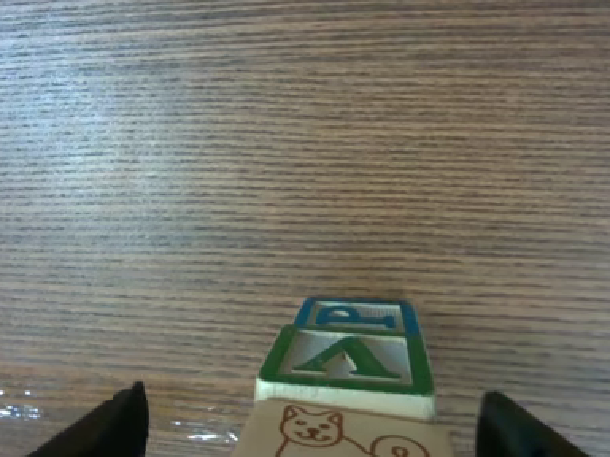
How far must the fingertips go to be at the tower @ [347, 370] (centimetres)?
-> 1.1 centimetres
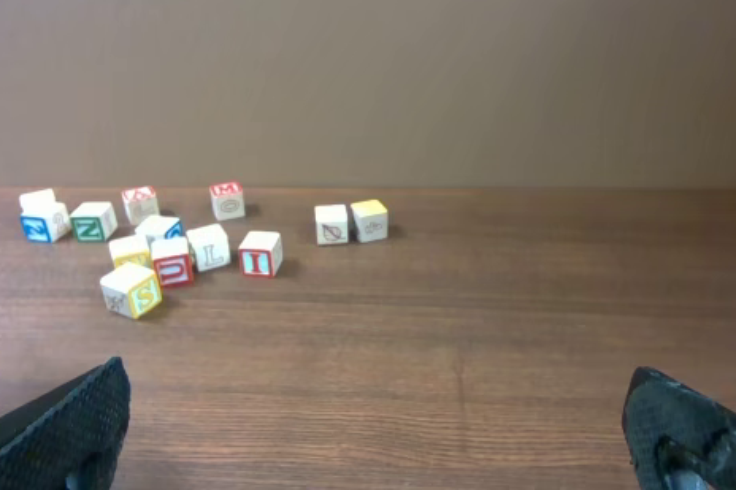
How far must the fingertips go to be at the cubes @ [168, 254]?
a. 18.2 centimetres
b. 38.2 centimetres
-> b
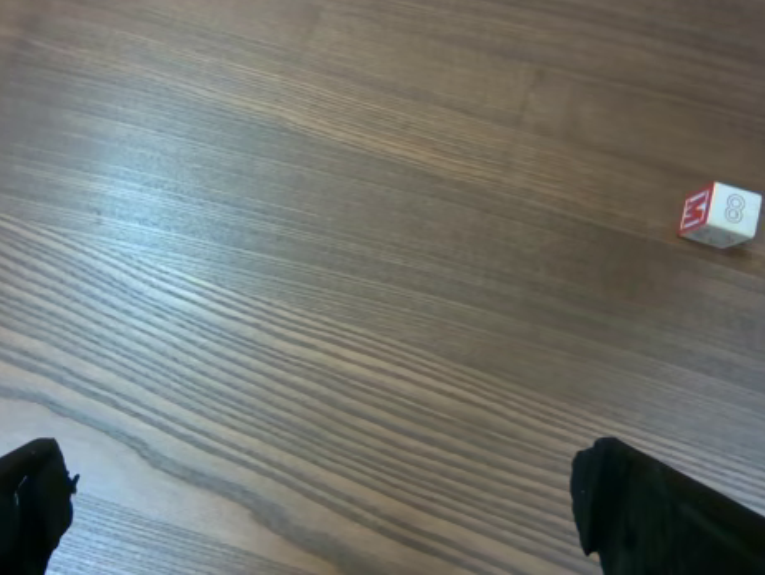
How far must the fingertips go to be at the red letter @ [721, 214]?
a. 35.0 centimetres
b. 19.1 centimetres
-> a
